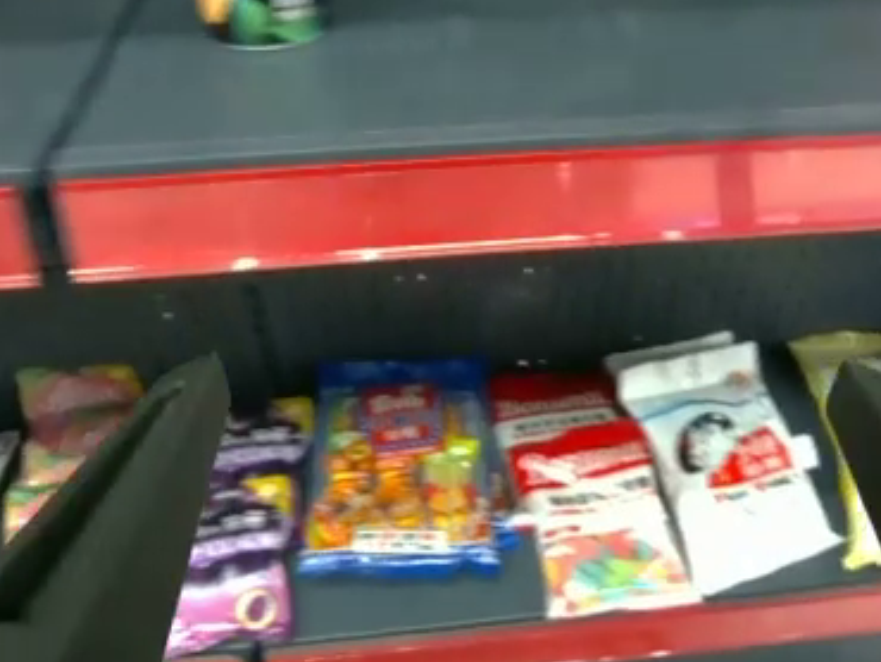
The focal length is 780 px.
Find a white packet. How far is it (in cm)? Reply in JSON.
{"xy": [732, 463], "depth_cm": 67.0}
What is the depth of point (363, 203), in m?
0.32
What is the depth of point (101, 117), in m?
0.33
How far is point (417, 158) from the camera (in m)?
0.32
